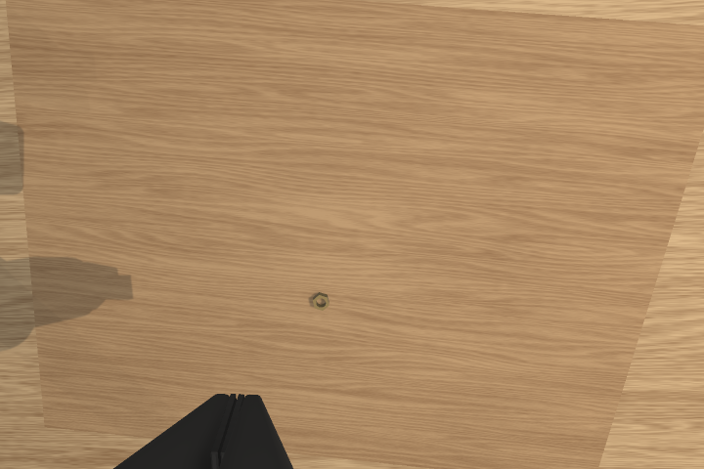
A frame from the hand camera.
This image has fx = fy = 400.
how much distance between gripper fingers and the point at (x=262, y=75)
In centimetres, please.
25.3
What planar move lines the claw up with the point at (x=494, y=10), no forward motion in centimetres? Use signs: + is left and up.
[-15.1, +17.3]
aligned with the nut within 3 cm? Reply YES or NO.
NO
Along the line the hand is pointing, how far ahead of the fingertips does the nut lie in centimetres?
21.1
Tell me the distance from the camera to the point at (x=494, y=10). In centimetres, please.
29.2
